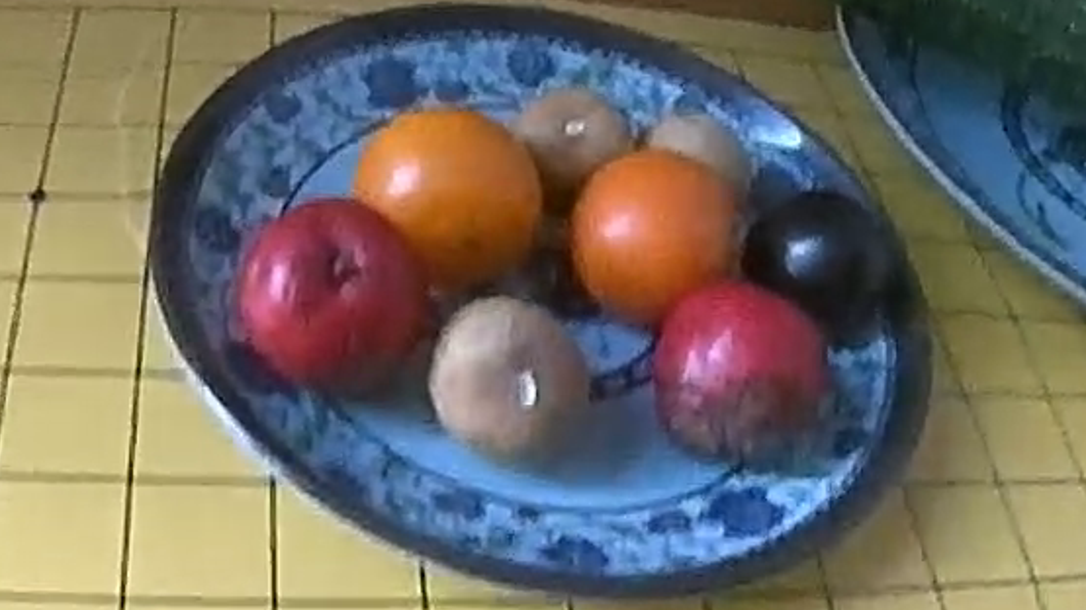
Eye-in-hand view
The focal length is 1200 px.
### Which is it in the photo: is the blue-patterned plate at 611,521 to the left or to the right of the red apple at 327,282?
Right.

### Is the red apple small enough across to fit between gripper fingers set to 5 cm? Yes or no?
Yes.

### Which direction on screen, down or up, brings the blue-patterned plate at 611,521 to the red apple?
Up.

